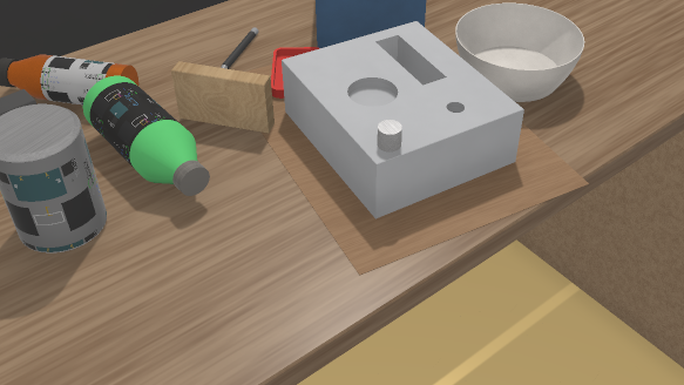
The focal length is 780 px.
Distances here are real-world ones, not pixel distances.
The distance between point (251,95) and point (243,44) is 0.166 meters.
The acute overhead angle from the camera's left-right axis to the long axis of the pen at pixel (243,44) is 71°.
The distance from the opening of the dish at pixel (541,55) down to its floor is 0.049 meters.
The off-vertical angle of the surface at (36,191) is 0°.
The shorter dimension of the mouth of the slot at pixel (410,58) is 0.029 meters.
